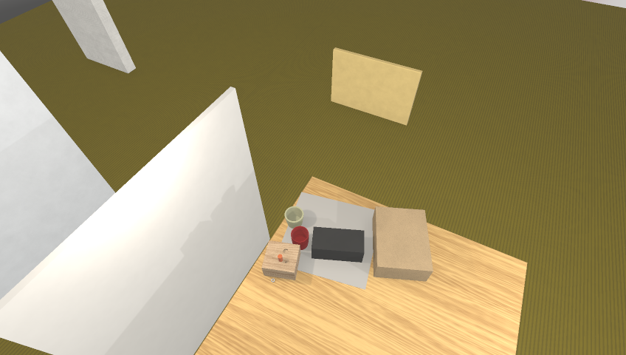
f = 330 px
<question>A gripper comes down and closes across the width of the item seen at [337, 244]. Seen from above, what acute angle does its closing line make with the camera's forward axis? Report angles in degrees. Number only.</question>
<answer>5</answer>
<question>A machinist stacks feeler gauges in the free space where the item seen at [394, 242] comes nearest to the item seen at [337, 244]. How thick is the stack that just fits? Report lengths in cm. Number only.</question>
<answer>3.6</answer>
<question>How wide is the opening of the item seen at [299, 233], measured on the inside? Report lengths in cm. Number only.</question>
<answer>5.4</answer>
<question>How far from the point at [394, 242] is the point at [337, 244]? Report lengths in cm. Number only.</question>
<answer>17.2</answer>
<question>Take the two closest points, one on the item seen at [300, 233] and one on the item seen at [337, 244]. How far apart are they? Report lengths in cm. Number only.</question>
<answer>1.3</answer>
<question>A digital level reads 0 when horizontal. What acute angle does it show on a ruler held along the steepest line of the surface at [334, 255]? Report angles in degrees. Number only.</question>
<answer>90</answer>
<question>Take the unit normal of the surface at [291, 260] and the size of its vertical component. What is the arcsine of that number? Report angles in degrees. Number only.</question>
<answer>90</answer>
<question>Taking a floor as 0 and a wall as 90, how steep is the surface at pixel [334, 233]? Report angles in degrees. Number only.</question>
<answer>0</answer>
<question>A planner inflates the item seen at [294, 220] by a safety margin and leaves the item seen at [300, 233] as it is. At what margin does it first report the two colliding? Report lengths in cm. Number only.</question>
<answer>2.3</answer>
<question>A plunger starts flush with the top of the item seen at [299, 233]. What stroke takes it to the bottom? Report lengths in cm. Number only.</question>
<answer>5.9</answer>
